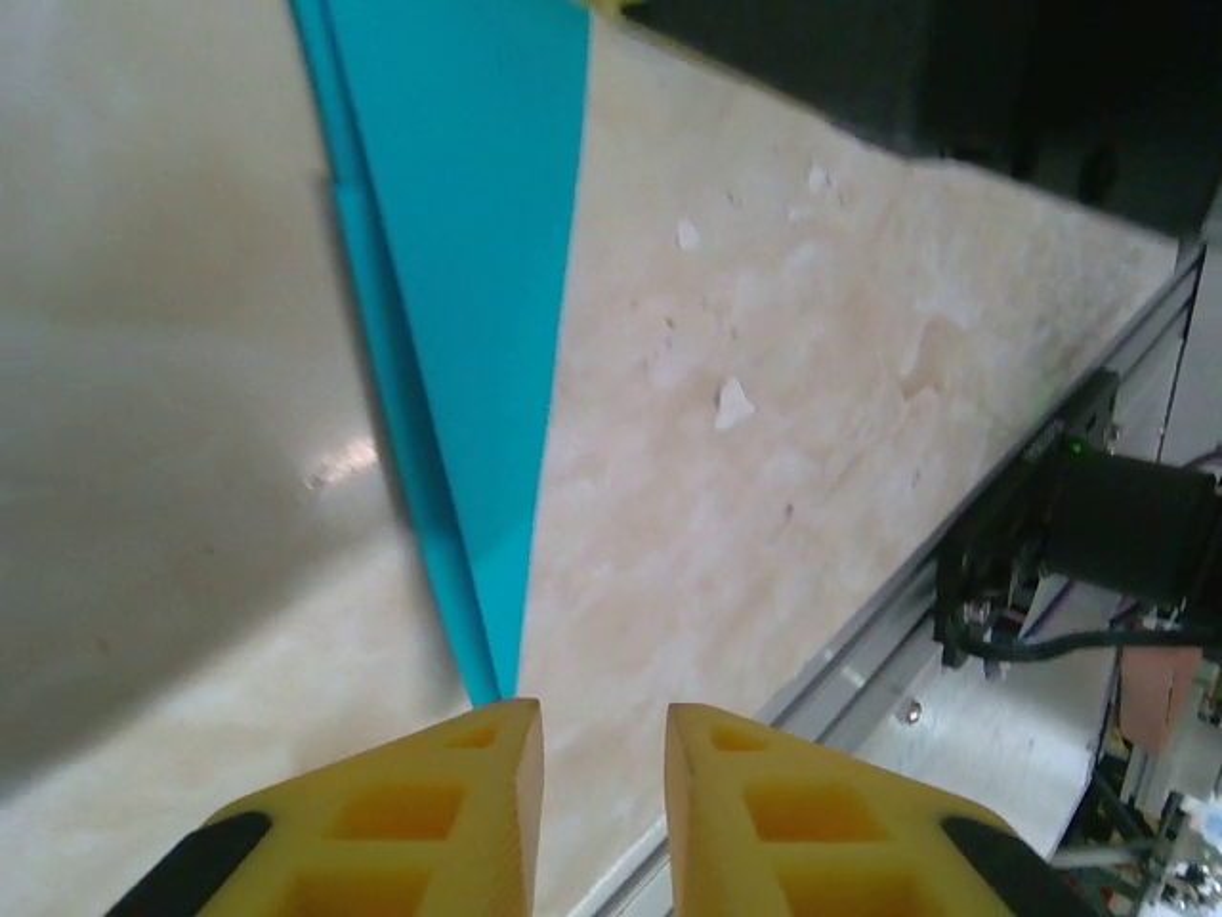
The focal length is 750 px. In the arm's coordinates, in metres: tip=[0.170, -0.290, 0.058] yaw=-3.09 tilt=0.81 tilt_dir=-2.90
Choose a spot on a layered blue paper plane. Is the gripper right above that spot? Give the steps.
Layered blue paper plane: pixel (451, 104)
Where the gripper would land: (405, 612)
Offset right in the image ~ 0.012 m
Offset up in the image ~ 0.077 m
Image right, in the arm's axes = (cos(yaw), sin(yaw)) = (cos(-3.09), sin(-3.09)) = (-0.999, -0.052)
Image up, in the arm's axes = (-sin(yaw), cos(yaw)) = (0.052, -0.999)
Move = offset right * image right + offset up * image up = 0.012 * (-0.999, -0.052) + 0.077 * (0.052, -0.999) = (-0.008, -0.078) m
New position = tip + move = (0.170, -0.290) + (-0.008, -0.078) = (0.162, -0.368) m
Length of the move = sqrt((-0.008)**2 + (-0.078)**2) = 0.078 m
Lined up (within 0.02 m)? 0.078 >= 0.02, so no
